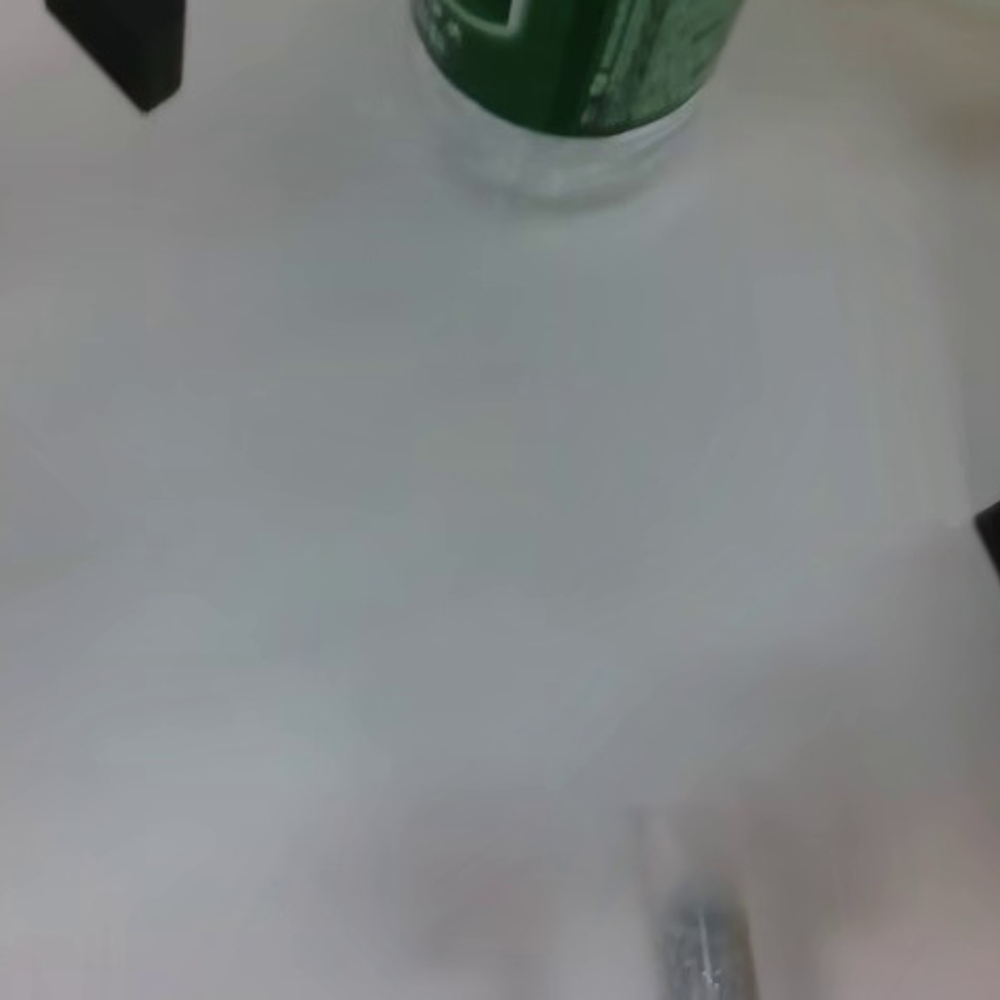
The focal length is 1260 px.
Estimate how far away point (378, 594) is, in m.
0.23
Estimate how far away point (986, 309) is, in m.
0.26
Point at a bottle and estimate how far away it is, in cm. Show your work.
Position in the image: (559, 94)
Opposite edges: (430, 98), (694, 98)
Apparent size = 694 - 430 = 264 px
Physical size ≈ 4.8 cm
Depth = focal length · physical size / apparent size = 1260 · 4.8 / 264 = 22.9 cm
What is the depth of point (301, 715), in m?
0.22
